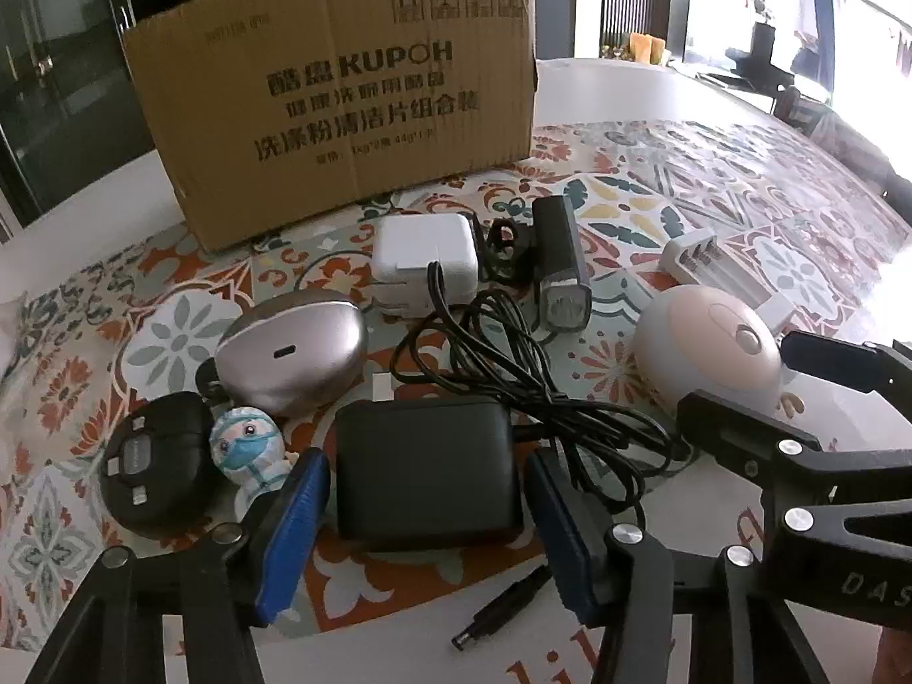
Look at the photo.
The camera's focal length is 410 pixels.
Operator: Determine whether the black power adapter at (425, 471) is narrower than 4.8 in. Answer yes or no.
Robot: yes
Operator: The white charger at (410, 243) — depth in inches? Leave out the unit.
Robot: 6.6
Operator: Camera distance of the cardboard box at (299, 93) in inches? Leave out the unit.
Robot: 6.8
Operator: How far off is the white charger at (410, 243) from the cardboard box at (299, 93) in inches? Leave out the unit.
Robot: 4.1
